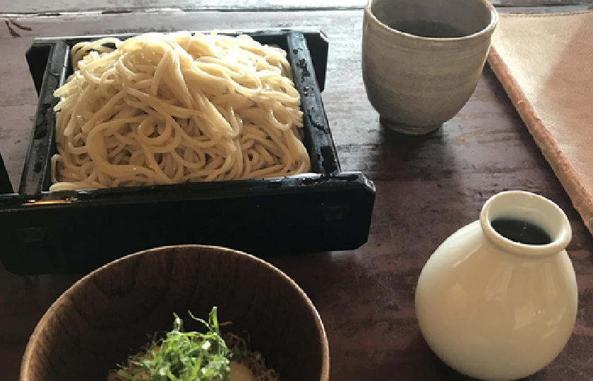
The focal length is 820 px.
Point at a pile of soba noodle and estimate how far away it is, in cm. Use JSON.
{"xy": [177, 113], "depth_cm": 53.7}
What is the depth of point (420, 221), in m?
0.57
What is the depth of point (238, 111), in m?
0.56
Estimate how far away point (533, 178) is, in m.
0.61
